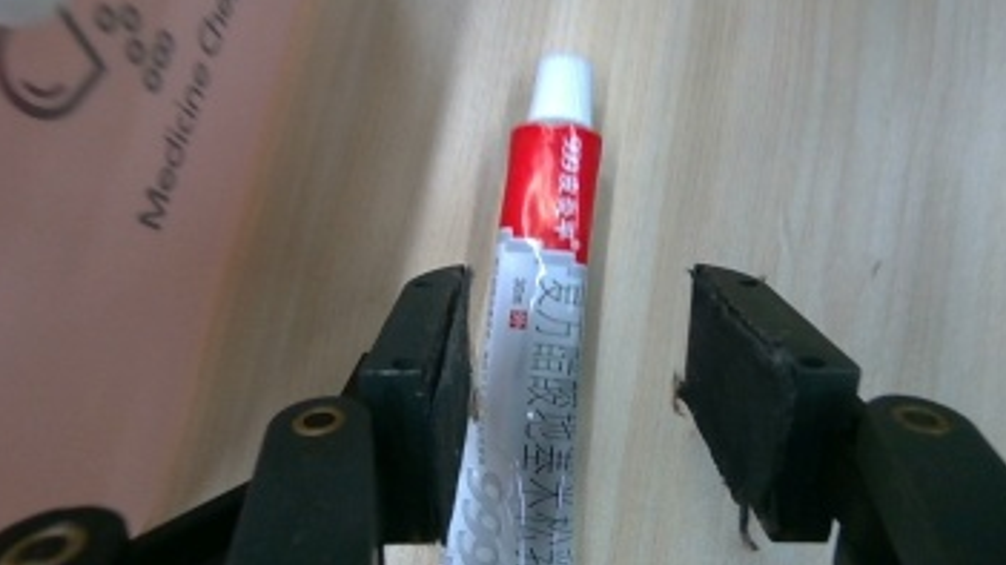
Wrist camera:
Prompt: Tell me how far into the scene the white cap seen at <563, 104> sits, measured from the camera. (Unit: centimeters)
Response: 13.7 centimeters.

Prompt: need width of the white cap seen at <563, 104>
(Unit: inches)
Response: 0.5 inches.

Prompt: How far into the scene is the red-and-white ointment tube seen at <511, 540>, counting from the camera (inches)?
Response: 4.8 inches.

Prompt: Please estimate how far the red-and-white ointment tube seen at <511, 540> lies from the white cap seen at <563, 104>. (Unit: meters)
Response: 0.092 meters.

